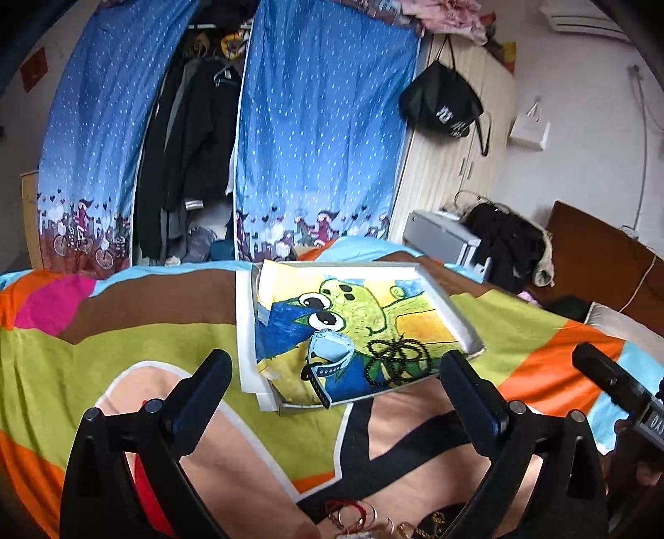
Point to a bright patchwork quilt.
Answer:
(125,344)

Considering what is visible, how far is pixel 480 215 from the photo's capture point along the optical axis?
0.899 m

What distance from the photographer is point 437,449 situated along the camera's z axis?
10.29 inches

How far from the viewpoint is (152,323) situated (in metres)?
0.278

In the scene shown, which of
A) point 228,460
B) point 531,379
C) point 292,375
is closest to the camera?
point 228,460

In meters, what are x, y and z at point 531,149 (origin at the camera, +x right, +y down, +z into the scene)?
(1.136, -0.743, 0.985)

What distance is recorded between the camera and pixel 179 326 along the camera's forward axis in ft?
0.943

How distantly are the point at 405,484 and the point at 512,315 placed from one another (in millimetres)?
469

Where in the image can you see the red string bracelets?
(347,512)

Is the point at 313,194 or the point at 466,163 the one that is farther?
the point at 466,163

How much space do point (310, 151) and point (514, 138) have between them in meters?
1.216

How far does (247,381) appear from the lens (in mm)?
269

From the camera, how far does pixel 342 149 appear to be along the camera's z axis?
0.871m

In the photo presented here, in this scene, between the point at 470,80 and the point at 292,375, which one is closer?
the point at 292,375

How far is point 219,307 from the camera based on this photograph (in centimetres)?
34.5

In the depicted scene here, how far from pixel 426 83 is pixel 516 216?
66.4cm

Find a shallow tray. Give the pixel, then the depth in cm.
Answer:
(465, 328), 41.5 cm

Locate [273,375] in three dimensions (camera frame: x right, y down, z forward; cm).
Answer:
(-6.3, 10.1, 24.9)

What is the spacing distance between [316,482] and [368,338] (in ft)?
0.730

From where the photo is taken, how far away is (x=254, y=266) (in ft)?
1.270
